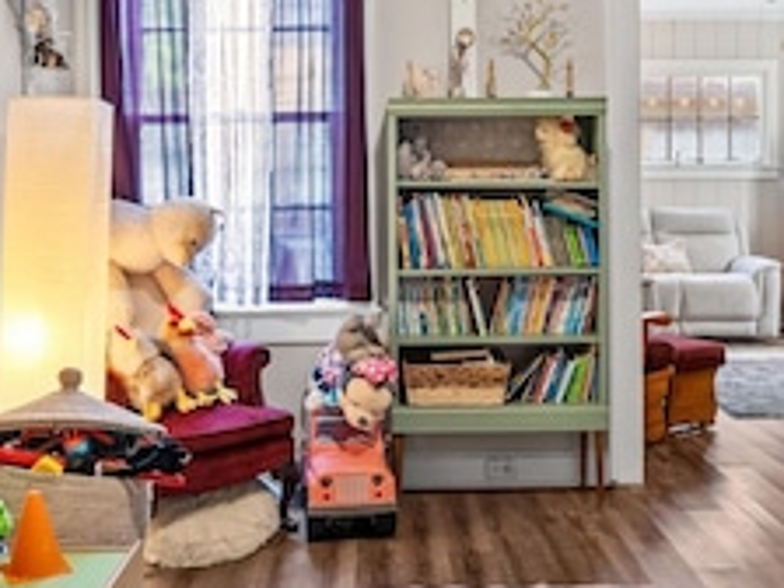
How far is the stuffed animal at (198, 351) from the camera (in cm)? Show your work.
Edge pixels: (171, 304), (193, 410)
Real size ≈ 36.9 cm
Size in the image = √((193 - 171)² + (410 - 304)²) = 108 px
Focal length ≈ 1040 px
Depth = focal length · real size / size in the image = 1040 · 36.9 / 108 = 355.3 cm
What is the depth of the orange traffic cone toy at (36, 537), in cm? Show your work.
Edge pixels: (33, 490), (33, 583)
Real size ≈ 17.9 cm
Size in the image = 583 - 490 = 93 px
Depth = focal length · real size / size in the image = 1040 · 17.9 / 93 = 200.2 cm
